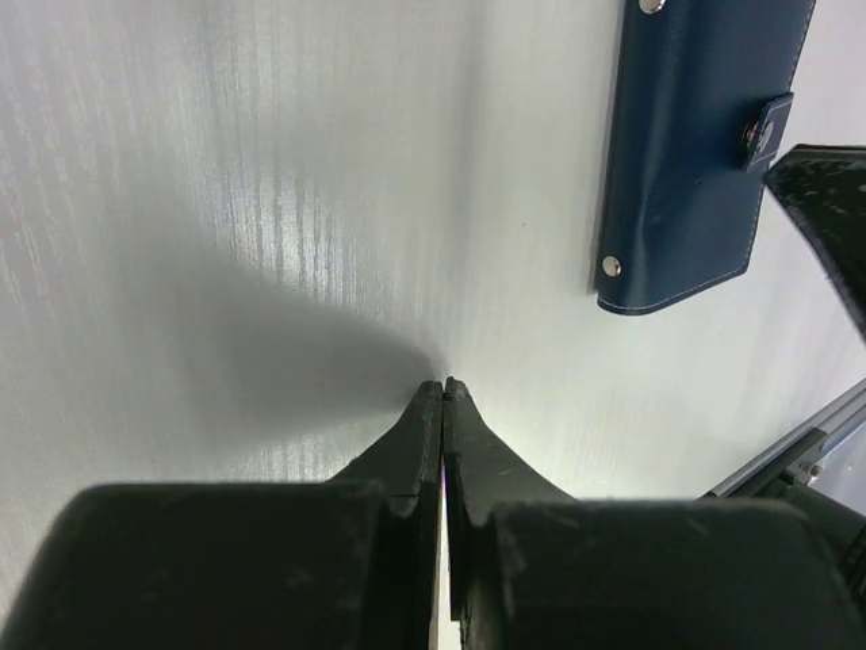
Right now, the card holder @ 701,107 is 11.0 cm from the gripper tips.
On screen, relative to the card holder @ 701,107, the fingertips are lower.
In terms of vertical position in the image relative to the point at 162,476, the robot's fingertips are further up.
